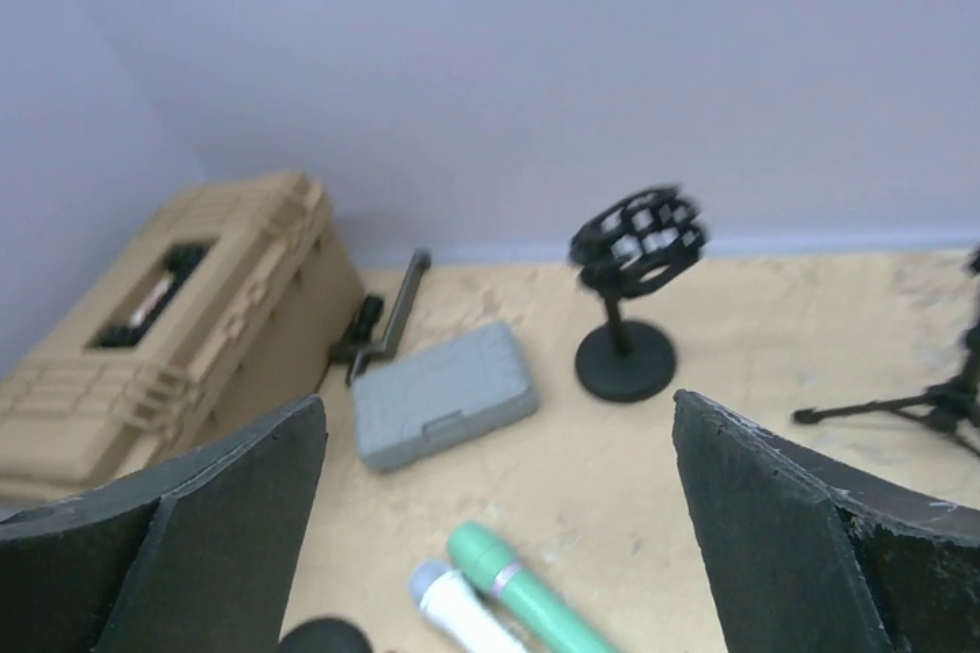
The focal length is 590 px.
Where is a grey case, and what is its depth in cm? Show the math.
Position in the image: (451, 393)
Endpoints: (356, 431), (524, 363)
Apparent size = sqrt((524 - 356)^2 + (431 - 363)^2) = 181 px
True size ≈ 19.3 cm
Distance = focal length * true size / apparent size = 590 * 19.3 / 181 = 62.9 cm
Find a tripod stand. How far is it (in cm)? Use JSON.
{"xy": [952, 397], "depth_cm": 44.7}
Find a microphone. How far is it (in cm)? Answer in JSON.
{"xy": [451, 606], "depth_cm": 48.1}
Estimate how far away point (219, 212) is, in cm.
69.3
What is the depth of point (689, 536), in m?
0.50
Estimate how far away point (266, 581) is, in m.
0.11
